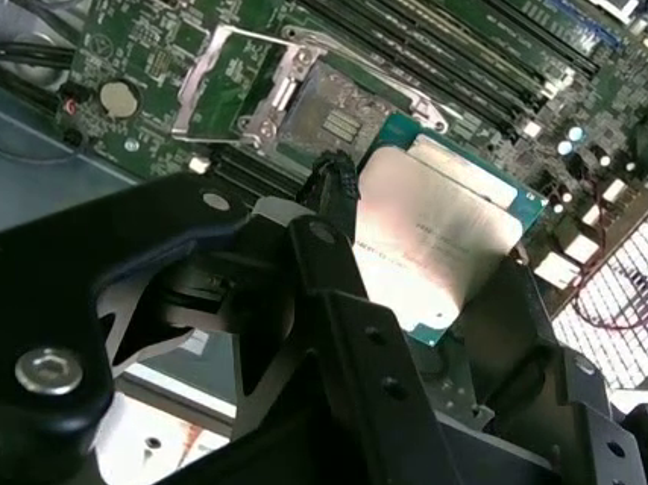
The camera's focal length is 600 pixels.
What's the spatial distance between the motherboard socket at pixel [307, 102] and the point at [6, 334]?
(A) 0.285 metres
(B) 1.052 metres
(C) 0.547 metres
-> (A) 0.285 metres
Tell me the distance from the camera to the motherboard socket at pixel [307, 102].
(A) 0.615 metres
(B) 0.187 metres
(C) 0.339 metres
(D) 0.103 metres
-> (C) 0.339 metres
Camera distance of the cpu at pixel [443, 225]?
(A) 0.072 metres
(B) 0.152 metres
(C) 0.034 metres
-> (B) 0.152 metres
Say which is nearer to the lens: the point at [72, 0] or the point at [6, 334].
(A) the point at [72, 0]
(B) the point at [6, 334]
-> (B) the point at [6, 334]
